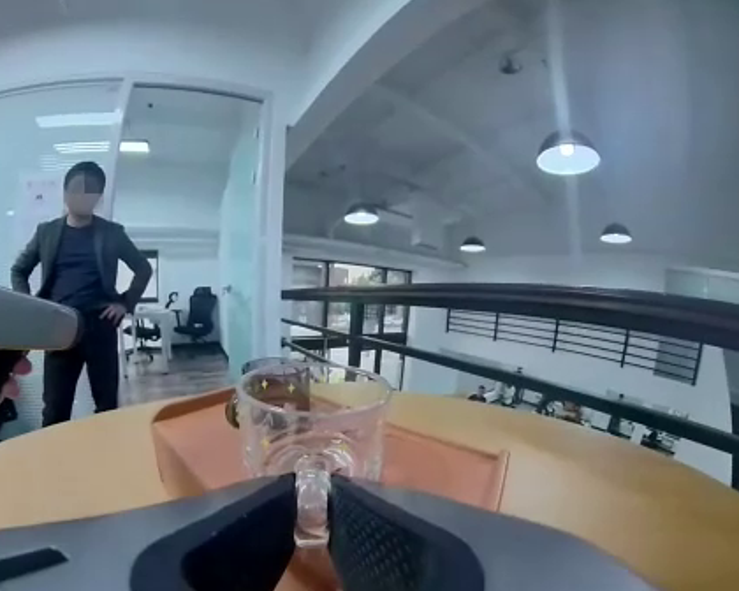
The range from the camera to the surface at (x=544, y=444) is 30.4 centimetres.
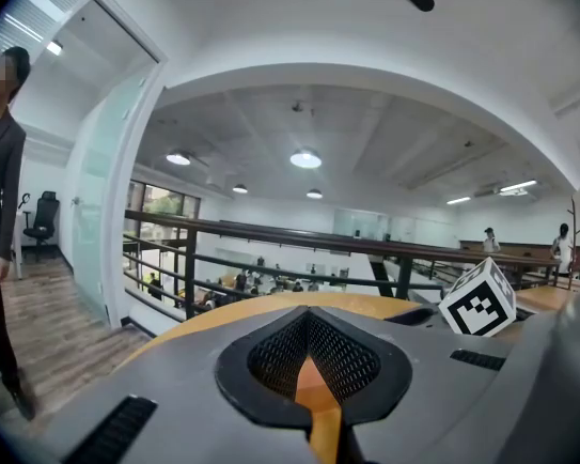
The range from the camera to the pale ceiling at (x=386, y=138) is 320.1 centimetres.
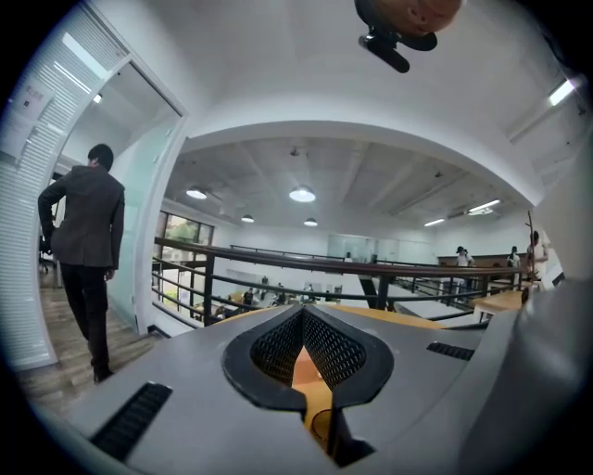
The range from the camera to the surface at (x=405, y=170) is 319.4 centimetres.
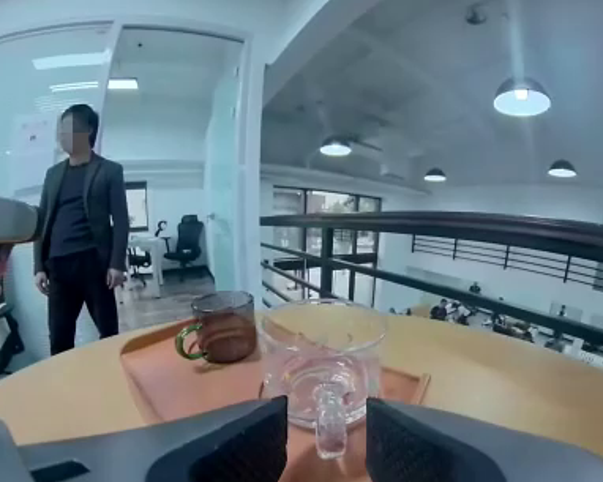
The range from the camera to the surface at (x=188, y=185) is 428.4 centimetres.
